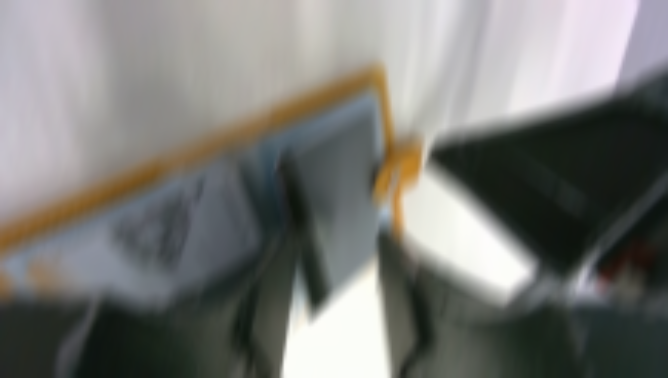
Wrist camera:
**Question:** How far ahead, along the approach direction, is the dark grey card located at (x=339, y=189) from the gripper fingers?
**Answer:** 0.015 meters

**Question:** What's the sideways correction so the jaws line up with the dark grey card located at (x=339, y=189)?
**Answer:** right: 0.002 meters

